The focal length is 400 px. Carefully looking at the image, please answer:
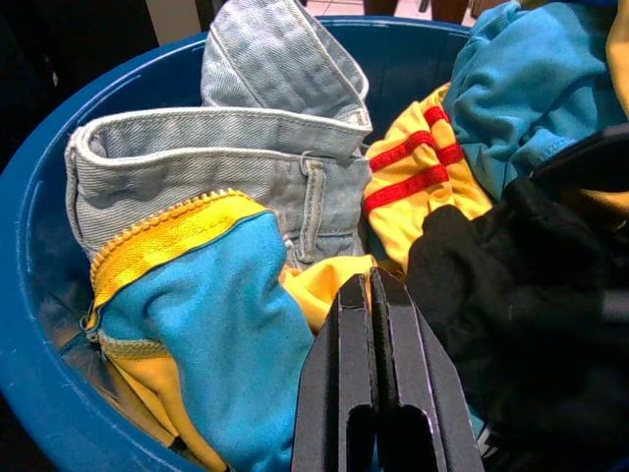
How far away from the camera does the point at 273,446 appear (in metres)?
0.133

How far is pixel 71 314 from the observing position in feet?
0.484

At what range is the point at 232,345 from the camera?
5.52 inches

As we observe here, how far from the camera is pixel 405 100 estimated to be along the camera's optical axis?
0.301 metres

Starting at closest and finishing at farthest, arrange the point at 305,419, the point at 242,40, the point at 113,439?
the point at 305,419 → the point at 113,439 → the point at 242,40

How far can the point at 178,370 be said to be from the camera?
0.142m

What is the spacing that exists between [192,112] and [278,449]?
13.4 cm

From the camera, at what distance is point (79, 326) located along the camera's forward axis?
14.9 centimetres

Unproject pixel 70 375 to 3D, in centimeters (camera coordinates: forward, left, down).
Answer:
(10.7, 6.5, 3.7)

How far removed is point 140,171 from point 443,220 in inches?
5.09

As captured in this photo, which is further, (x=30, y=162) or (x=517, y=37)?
(x=517, y=37)

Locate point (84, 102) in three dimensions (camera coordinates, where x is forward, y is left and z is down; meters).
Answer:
(0.193, 0.111, -0.065)

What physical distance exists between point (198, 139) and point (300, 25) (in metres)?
0.079

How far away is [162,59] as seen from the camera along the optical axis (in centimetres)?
22.7

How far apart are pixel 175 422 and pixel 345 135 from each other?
0.493 feet

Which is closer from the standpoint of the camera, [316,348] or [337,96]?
[316,348]

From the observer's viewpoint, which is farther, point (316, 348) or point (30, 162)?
point (30, 162)

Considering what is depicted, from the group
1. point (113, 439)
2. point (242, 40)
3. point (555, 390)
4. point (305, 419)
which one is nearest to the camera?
point (305, 419)

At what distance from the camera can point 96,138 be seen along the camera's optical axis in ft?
0.481

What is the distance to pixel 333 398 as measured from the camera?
7.0 centimetres

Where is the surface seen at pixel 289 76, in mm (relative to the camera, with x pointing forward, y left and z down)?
(200, 13, -80)

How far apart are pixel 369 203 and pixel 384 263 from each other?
4.2 centimetres

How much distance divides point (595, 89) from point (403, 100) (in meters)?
0.123
